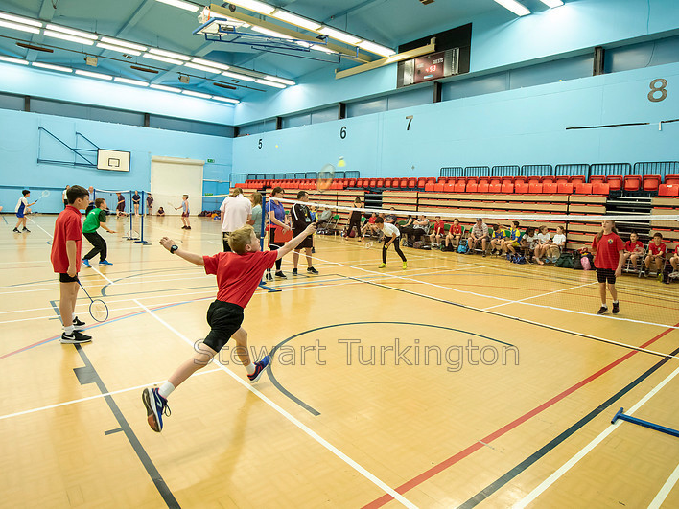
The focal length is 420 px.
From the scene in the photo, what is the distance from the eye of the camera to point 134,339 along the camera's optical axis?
19.8 feet

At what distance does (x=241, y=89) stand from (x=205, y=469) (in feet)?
124

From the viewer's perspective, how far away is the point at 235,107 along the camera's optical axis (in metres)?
40.5

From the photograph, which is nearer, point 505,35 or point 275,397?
point 275,397

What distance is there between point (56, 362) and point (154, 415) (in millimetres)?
2598

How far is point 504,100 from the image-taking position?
1955 centimetres

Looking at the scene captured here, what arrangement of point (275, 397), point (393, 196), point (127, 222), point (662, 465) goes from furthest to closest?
1. point (127, 222)
2. point (393, 196)
3. point (275, 397)
4. point (662, 465)

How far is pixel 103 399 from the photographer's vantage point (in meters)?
4.30

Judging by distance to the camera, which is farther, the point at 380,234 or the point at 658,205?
the point at 380,234

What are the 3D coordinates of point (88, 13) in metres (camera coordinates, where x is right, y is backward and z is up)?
(-13.23, -22.92, 12.74)

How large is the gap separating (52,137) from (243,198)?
30.2 meters

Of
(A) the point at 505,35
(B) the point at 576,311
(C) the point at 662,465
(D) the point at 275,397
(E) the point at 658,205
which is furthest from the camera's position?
(A) the point at 505,35

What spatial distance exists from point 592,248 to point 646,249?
25.5 ft

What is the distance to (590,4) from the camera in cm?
1640

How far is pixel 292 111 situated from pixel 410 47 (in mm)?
12495

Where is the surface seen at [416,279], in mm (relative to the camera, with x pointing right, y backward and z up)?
(2164, -11688, -694)

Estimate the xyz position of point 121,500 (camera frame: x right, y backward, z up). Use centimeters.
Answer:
(-144, -286, -163)

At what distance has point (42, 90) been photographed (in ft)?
105

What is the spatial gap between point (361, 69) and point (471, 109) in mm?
8160

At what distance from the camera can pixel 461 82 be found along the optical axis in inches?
869

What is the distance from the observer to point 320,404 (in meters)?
4.30

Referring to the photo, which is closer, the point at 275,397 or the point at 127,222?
the point at 275,397

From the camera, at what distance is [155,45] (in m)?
26.3
